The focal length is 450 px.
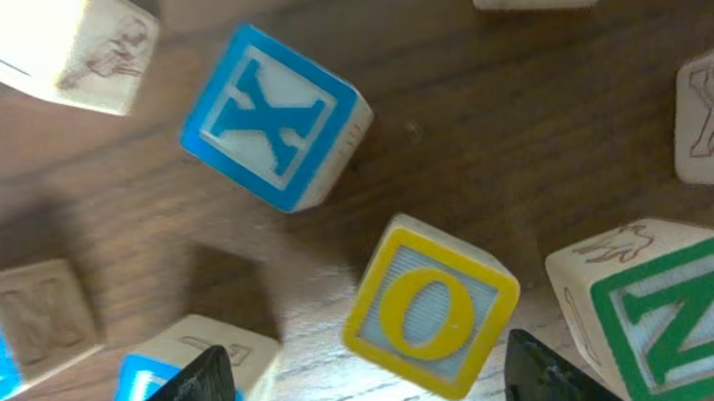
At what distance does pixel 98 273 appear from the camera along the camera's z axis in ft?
0.44

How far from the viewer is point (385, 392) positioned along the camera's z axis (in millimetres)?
127

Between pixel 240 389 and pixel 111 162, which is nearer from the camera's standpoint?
pixel 240 389

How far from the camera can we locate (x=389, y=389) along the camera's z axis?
4.98 inches

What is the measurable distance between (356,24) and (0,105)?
111 millimetres

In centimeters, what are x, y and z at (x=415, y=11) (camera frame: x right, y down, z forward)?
(1.6, -5.1, 12.2)

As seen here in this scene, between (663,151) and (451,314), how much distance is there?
73 mm

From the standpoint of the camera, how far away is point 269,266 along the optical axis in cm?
12.9

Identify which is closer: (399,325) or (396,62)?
(399,325)

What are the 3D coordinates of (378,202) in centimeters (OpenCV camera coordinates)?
(0.6, 0.1, 12.5)

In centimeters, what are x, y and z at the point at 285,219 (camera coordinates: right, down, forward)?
(-2.0, 0.5, 12.8)

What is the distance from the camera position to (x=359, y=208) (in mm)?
125

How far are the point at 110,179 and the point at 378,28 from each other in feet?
0.29

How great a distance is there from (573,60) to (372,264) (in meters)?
0.08

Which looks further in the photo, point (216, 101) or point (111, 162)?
point (111, 162)

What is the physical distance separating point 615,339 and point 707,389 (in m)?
0.02

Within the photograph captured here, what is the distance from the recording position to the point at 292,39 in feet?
0.41

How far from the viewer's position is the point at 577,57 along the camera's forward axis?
4.62 inches

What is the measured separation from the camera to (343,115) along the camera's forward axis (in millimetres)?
94

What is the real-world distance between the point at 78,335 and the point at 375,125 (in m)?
0.10

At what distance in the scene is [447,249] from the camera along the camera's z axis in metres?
0.09
